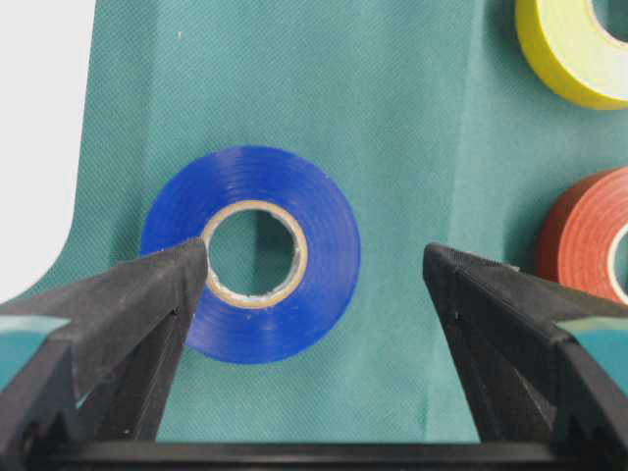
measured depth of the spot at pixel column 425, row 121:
24 centimetres
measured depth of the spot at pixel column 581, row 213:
22 centimetres
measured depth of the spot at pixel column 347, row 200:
23 centimetres
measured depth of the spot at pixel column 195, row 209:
21 centimetres
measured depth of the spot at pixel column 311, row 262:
21 centimetres
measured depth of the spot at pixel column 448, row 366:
24 centimetres
